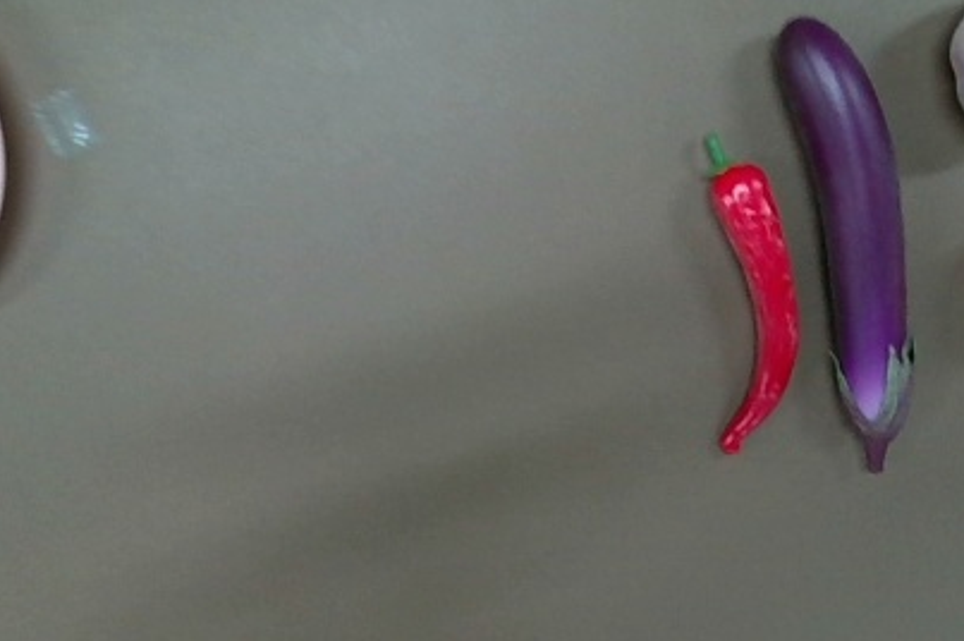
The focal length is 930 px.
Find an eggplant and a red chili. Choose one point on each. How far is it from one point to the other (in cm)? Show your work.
Eggplant: at (826, 89), depth ≈ 46.0 cm
Red chili: at (740, 192), depth ≈ 48.0 cm
Offset in the image plane ≈ 6.0 cm
Depth offset = 48.0 - 46.0 = 2.0 cm
Straight-line distance = sqrt(offset in the image plane^2 + depth offset^2) = sqrt(6.0^2 + 2.0^2) = 6.3 cm
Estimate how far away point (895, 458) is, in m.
0.544
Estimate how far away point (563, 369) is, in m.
0.517
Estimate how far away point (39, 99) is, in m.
0.465
